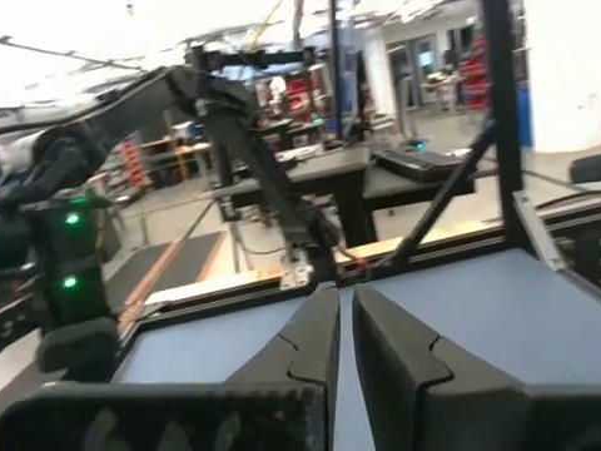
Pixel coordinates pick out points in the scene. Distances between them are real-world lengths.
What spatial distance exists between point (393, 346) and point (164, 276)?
355.9 centimetres

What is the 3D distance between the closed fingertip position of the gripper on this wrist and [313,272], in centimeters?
65.4

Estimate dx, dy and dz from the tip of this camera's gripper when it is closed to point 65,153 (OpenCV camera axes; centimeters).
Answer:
(-23.1, -8.7, 27.1)

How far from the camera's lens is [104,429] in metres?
0.036

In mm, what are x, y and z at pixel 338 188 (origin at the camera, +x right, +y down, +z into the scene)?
(105, -101, 1114)

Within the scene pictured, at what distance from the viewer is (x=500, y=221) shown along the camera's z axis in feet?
2.636

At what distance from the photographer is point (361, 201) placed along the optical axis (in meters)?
1.118

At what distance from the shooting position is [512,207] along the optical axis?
0.710m

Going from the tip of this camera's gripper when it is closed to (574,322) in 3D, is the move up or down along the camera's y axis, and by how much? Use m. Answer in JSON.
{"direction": "down", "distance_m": 0.105}

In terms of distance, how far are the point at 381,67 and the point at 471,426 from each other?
476.5cm

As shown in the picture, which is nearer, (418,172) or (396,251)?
(396,251)

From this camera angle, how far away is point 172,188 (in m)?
5.463

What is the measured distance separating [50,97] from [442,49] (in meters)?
4.351

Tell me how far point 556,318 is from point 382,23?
4440mm

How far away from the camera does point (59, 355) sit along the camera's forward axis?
33.4 centimetres

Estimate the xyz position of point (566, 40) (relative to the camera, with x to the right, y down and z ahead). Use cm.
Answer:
(224.5, -155.8, 335.0)

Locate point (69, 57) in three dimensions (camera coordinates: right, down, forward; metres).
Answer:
(-2.489, -1.815, 4.400)

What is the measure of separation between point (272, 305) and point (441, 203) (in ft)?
1.182

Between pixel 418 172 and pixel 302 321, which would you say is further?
pixel 418 172

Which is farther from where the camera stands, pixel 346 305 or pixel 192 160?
pixel 192 160

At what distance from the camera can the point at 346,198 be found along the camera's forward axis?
1.119 m

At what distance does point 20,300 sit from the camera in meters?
0.362

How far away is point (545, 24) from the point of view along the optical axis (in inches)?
132.14

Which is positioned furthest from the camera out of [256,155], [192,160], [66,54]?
[192,160]

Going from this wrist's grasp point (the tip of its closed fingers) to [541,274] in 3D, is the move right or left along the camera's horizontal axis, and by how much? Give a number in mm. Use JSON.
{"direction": "right", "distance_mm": 369}

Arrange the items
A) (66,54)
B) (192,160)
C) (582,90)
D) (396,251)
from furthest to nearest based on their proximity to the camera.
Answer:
(192,160) → (66,54) → (582,90) → (396,251)

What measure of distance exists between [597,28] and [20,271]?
169.67 inches
